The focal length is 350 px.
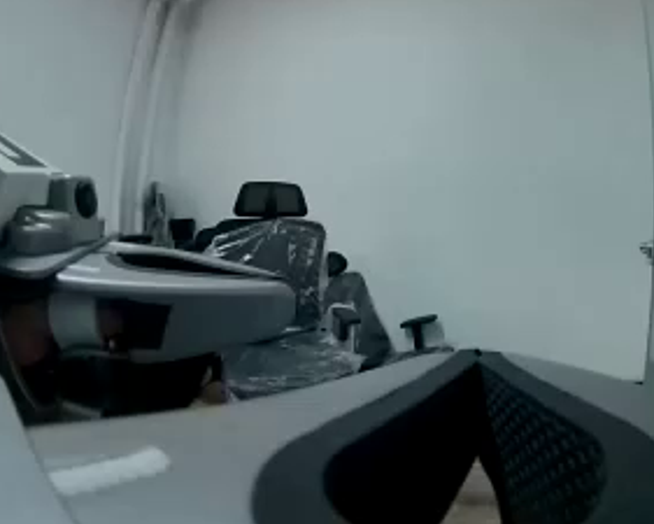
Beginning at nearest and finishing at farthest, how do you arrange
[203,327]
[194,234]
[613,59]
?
1. [203,327]
2. [613,59]
3. [194,234]

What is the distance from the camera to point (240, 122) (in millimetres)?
2386

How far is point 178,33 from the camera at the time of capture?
261.8cm

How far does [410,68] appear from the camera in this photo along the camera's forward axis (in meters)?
1.729

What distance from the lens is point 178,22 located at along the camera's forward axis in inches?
101.50

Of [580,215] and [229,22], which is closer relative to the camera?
[580,215]

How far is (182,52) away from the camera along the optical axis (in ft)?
8.709

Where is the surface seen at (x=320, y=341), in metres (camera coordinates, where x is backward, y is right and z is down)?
(-1.550, -0.036, 0.327)

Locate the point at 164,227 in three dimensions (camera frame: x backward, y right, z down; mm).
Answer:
(-2461, -1083, -197)

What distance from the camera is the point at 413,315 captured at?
192.6 cm

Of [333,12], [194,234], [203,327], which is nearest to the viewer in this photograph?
[203,327]

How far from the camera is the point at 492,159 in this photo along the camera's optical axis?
61.87 inches

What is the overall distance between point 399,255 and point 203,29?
2311 millimetres

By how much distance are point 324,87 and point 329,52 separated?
0.744ft

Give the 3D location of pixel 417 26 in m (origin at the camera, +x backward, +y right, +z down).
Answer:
(-1.674, 0.415, -1.317)

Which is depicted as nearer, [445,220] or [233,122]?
[445,220]

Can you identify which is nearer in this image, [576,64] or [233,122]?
[576,64]

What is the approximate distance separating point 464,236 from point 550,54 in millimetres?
1088

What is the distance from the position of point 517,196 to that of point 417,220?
549 mm

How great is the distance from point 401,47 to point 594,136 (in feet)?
3.920

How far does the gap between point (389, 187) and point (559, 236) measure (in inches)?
37.30

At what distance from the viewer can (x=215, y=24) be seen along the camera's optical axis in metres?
2.468

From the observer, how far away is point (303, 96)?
2.107 metres
